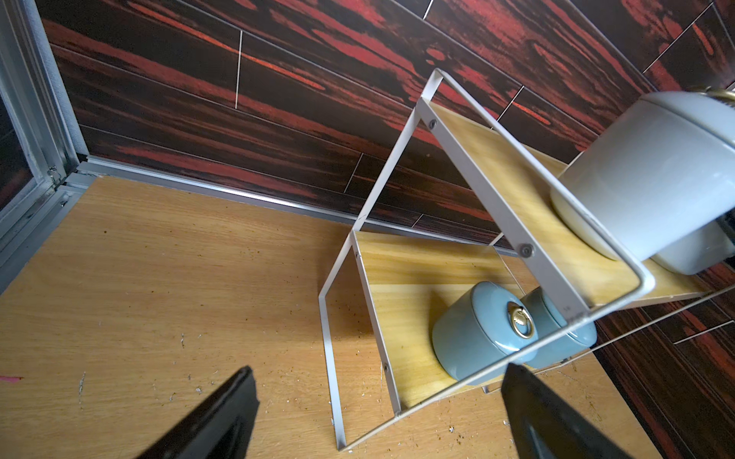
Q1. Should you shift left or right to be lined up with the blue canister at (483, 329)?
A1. Right.

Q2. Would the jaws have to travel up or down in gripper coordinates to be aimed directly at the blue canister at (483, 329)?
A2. Down.

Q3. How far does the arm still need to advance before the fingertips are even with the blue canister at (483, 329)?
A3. 4.0 in.

